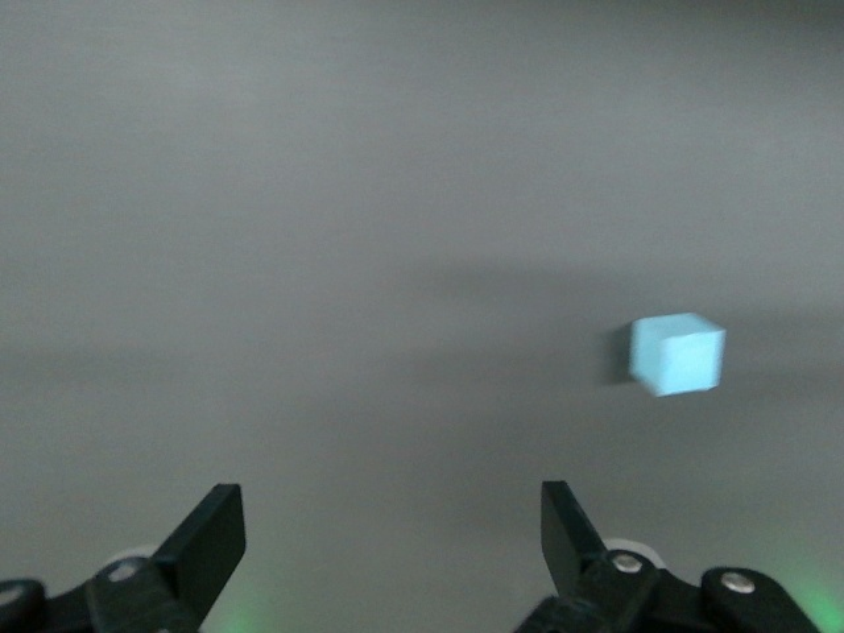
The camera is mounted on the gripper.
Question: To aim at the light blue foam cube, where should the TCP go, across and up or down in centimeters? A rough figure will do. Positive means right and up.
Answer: 25, 1

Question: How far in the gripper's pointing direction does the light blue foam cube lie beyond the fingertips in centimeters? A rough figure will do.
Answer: 32

